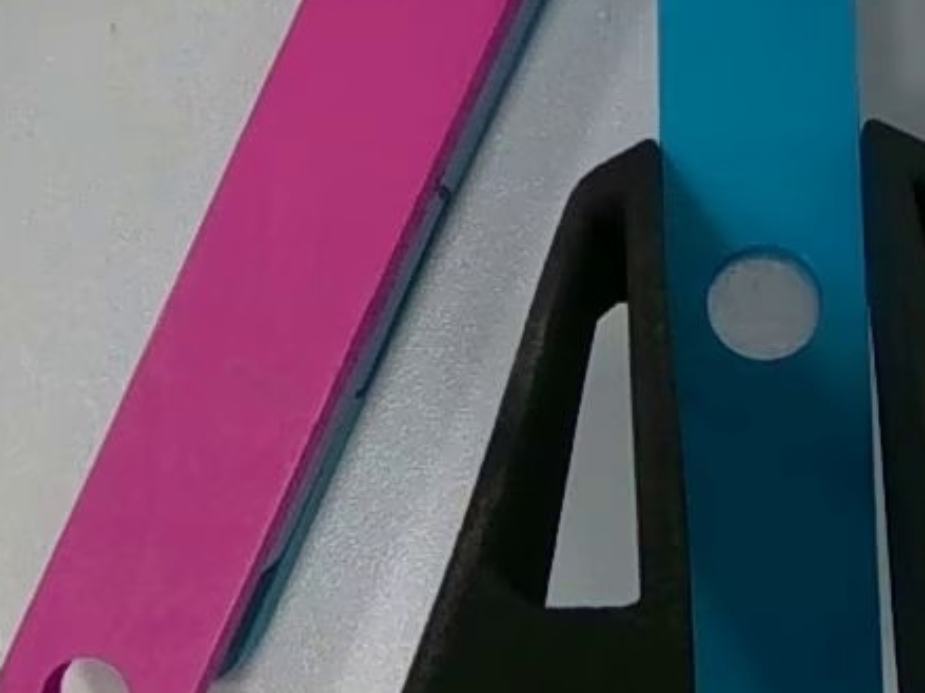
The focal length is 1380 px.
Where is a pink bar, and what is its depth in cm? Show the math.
Position in the image: (312, 228)
Opposite edges: (231, 153), (418, 237)
Size in the image = √((418 - 231)² + (237 - 153)²) = 205 px
Real size ≈ 2.1 cm
Depth = focal length × real size / size in the image = 1380 × 2.1 / 205 = 14.1 cm
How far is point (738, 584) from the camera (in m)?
0.123
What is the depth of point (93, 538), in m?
0.137
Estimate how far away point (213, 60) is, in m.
0.150
